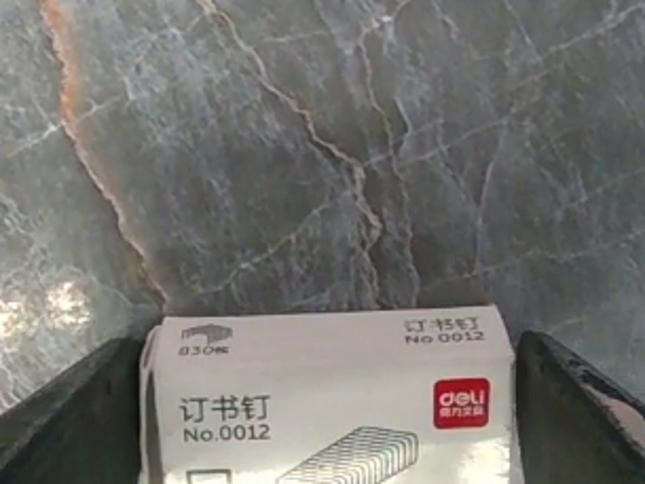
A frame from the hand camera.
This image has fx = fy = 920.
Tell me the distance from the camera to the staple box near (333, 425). 5.4 in
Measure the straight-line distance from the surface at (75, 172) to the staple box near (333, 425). 2.2 in
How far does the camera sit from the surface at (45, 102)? 5.4 in
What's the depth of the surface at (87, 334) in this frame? 5.9 in
